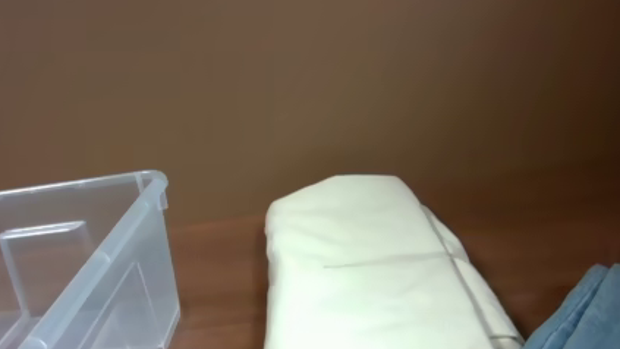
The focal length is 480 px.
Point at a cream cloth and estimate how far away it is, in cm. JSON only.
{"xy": [393, 338], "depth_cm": 32.3}
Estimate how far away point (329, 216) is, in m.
0.51
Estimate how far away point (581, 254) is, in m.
0.43
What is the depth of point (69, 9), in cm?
52.2
